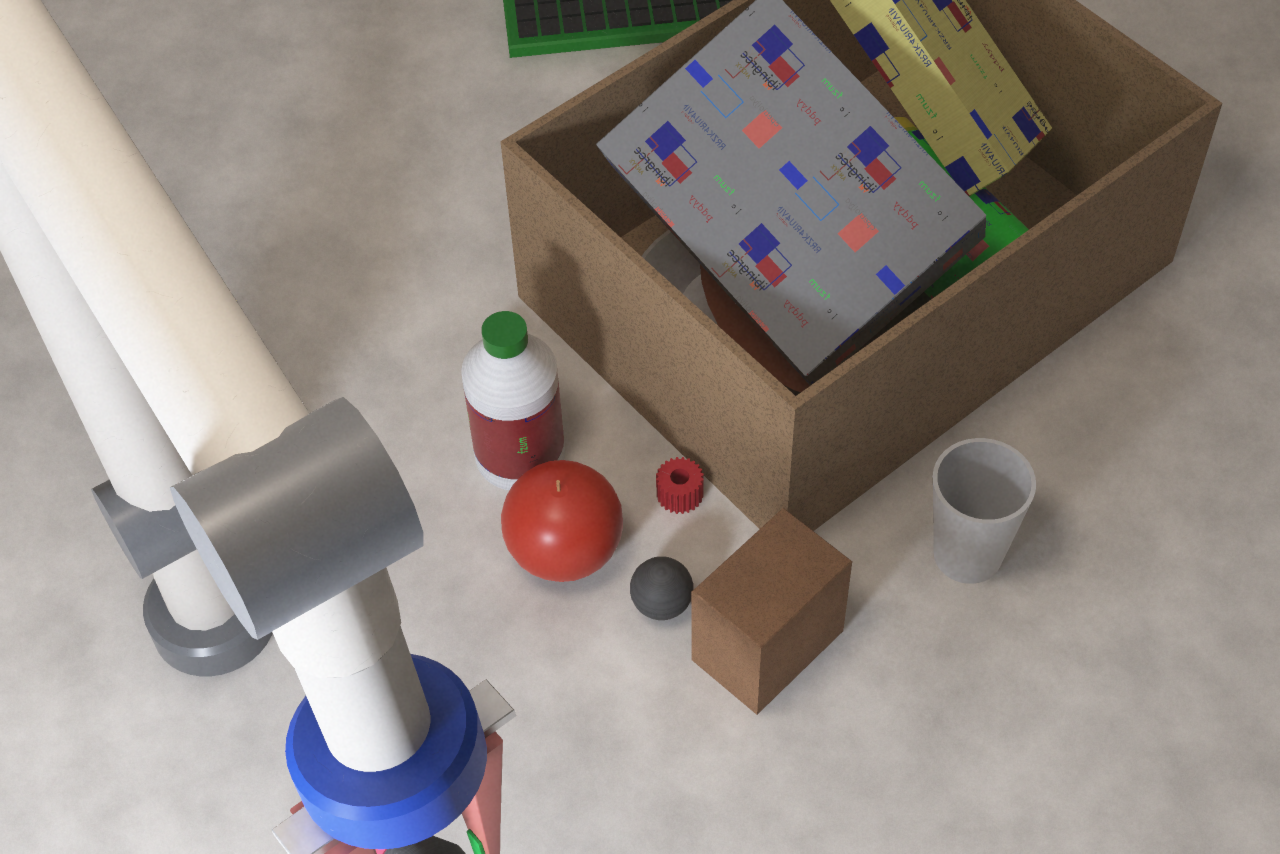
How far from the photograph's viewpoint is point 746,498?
4.398ft

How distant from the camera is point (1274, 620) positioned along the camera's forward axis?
130.2 centimetres

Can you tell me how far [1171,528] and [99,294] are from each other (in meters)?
0.84

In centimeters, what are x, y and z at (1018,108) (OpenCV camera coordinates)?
(26.8, -22.6, 137.6)

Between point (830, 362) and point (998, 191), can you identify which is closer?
point (830, 362)

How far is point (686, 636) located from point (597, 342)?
0.759ft

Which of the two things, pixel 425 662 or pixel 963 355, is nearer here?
pixel 425 662

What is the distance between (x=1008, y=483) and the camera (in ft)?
4.25

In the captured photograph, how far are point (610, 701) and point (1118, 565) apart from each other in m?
0.36

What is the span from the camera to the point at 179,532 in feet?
3.85

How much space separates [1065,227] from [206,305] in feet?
2.40

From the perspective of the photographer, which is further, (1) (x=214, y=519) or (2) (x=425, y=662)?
(2) (x=425, y=662)

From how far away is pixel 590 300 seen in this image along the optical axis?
136.7cm

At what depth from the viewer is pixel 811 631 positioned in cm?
125.1

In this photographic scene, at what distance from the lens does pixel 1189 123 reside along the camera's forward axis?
1.33 metres

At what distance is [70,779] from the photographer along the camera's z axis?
1254mm

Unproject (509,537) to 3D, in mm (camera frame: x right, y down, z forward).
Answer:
(-87, 74, 1294)
